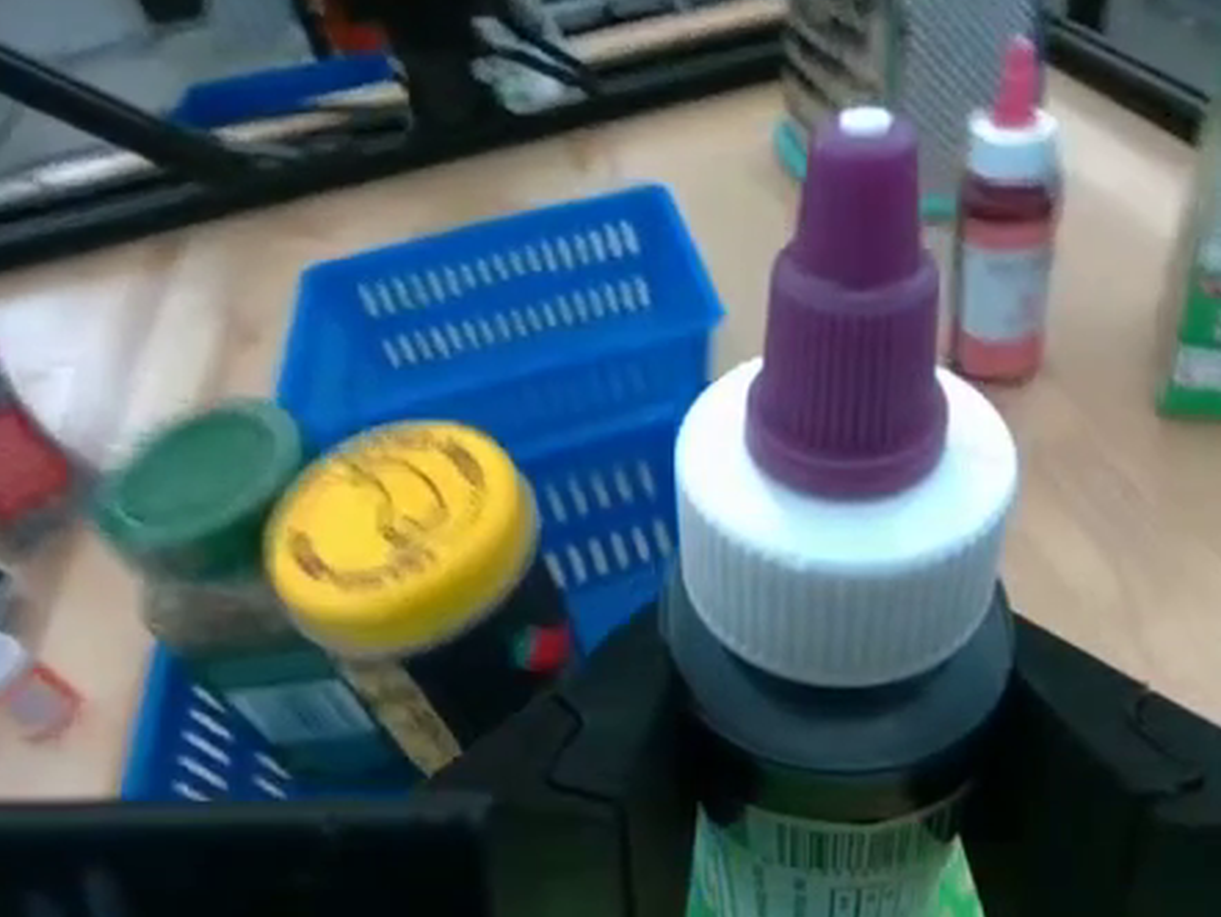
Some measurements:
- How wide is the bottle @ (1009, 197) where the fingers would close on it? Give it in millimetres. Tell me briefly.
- Approximately 32 millimetres.
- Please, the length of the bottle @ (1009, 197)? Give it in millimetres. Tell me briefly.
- close to 116 millimetres
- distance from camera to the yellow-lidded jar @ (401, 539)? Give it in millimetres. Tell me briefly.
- 163 millimetres.
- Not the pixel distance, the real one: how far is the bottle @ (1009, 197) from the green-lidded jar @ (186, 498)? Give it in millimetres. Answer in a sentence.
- My estimate is 247 millimetres.
